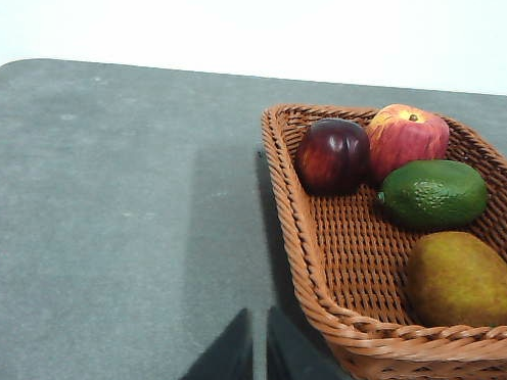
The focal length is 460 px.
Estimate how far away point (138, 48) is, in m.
0.677
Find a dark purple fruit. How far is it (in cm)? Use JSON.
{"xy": [331, 153], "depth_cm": 37.0}
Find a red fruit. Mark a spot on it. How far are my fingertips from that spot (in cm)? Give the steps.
Where the fingertips would meet: at (264, 321), depth: about 12.3 cm
Red fruit: at (406, 137), depth: about 37.7 cm
Forward = object depth - fingertip depth = 37.7 - 12.3 = 25.4 cm
Right of the fingertips: about 11.7 cm
Down from the fingertips: about -8.9 cm
Total distance = sqrt(forward^2 + right^2 + down^2) = sqrt(25.4^2 + 11.7^2 + (-8.9)^2) = 29.3 cm
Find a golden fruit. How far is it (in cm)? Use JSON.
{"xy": [462, 280], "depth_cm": 25.3}
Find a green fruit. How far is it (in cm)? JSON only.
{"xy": [435, 193], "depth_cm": 33.9}
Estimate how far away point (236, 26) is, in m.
0.671
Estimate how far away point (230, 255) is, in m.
0.333
